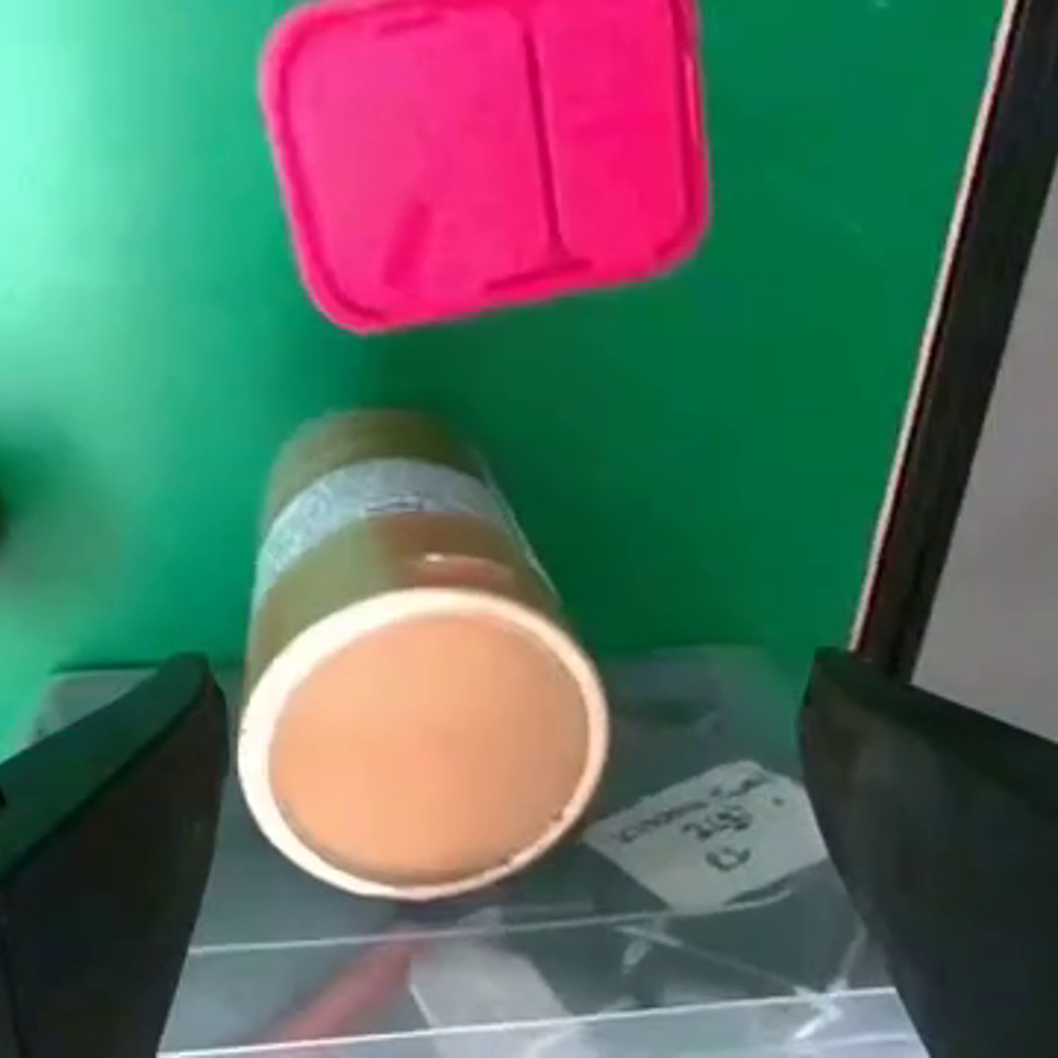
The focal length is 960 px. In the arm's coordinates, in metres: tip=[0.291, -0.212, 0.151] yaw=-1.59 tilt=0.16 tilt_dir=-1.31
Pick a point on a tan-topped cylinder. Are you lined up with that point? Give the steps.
Tan-topped cylinder: pixel (424, 730)
Spot straight below the gripper: (472, 626)
Error right in the picture ~ -0.007 m
Error up in the picture ~ -0.016 m
Picture right, in the arm's axes = (cos(yaw), sin(yaw)) = (cos(-1.59), sin(-1.59)) = (-0.019, -1.000)
Picture up, in the arm's axes = (-sin(yaw), cos(yaw)) = (1.000, -0.019)
Move = error right * picture right + error up * picture up = -0.007 * (-0.019, -1.000) + (-0.016) * (1.000, -0.019) = (-0.016, 0.007) m
Goal = tip + move = (0.291, -0.212) + (-0.016, 0.007) = (0.275, -0.205) m
Distance to move = sqrt((-0.016)**2 + 0.007**2) = 0.017 m
Lined up (within 0.02 m)? 0.017 < 0.02, so yes
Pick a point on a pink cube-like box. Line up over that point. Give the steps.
Pink cube-like box: pixel (489, 148)
Spot straight below the gripper: (472, 626)
Error right in the picture ~ 0.007 m
Error up in the picture ~ 0.064 m
Picture right, in the arm's axes = (cos(yaw), sin(yaw)) = (cos(-1.59), sin(-1.59)) = (-0.019, -1.000)
Picture up, in the arm's axes = (-sin(yaw), cos(yaw)) = (1.000, -0.019)
Move = error right * picture right + error up * picture up = 0.007 * (-0.019, -1.000) + 0.064 * (1.000, -0.019) = (0.064, -0.008) m
Goal = tip + move = (0.291, -0.212) + (0.064, -0.008) = (0.355, -0.220) m
Distance to move = sqrt(0.064**2 + (-0.008)**2) = 0.064 m
Already lined up (within 0.02 m)? 0.064 >= 0.02, so no
